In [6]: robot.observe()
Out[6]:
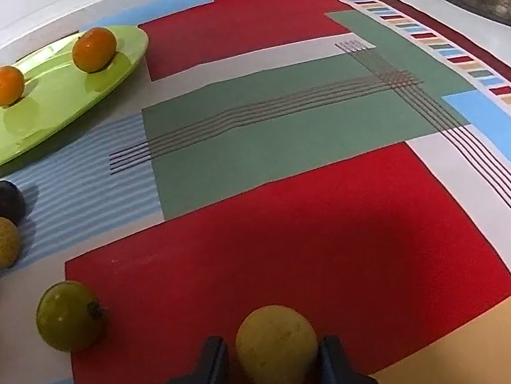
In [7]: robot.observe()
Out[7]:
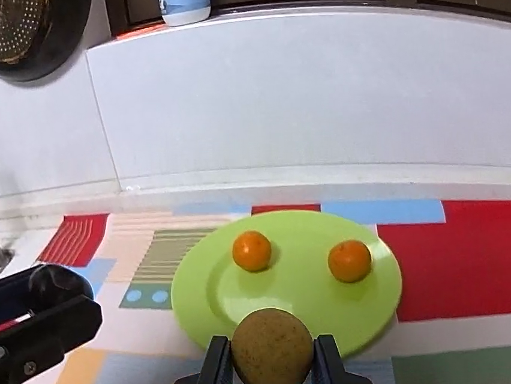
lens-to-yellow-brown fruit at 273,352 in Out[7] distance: 11 cm
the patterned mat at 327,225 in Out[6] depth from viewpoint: 16 cm
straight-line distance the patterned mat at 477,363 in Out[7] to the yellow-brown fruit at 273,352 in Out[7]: 24 cm
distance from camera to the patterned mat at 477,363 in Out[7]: 26 cm
